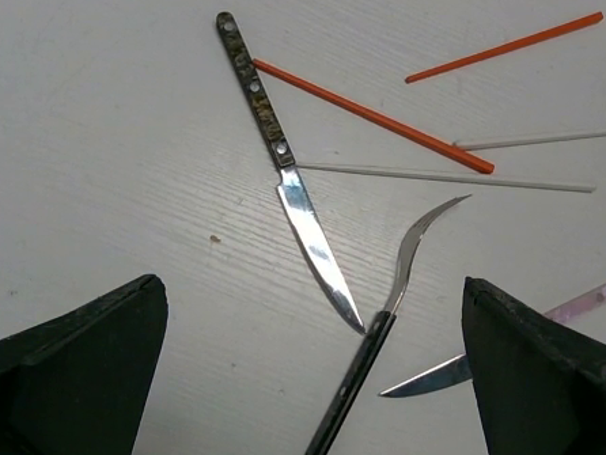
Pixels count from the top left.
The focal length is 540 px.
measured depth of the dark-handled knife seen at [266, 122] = 355mm
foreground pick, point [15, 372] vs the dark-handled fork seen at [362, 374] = Point [15, 372]
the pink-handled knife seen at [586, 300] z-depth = 379mm
